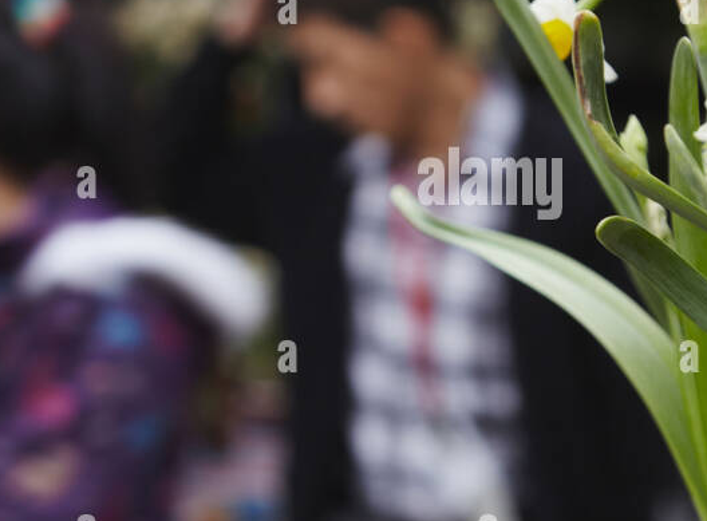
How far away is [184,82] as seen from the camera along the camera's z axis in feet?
8.30

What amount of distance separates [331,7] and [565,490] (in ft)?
2.33

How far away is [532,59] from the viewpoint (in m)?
0.52

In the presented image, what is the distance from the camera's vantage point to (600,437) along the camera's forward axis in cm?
197

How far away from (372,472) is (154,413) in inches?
16.5

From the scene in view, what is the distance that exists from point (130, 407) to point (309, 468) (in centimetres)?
49

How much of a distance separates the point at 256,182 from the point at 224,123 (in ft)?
0.63

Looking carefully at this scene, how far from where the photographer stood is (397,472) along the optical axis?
2.00 metres

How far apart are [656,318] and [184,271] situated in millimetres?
1210

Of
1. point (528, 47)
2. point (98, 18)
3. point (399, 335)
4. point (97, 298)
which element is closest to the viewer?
point (528, 47)

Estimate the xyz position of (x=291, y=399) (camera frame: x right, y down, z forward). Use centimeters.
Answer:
(-9, 20, 216)

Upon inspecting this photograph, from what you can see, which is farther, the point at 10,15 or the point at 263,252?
the point at 263,252

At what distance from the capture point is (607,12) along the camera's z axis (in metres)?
2.48

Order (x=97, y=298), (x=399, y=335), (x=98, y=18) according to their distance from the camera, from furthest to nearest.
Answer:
(x=98, y=18), (x=399, y=335), (x=97, y=298)

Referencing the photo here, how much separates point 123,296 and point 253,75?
1049 mm

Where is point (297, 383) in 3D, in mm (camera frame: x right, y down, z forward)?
(-78, 175, 2155)

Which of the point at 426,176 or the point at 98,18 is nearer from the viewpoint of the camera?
the point at 426,176

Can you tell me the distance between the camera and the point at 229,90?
2519 mm

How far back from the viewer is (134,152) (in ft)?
6.87

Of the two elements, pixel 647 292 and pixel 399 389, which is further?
pixel 399 389

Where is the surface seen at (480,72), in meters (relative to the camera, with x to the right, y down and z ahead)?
(0.17, -0.26, 2.05)

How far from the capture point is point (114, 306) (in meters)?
1.71

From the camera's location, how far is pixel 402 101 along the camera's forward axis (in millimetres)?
1988
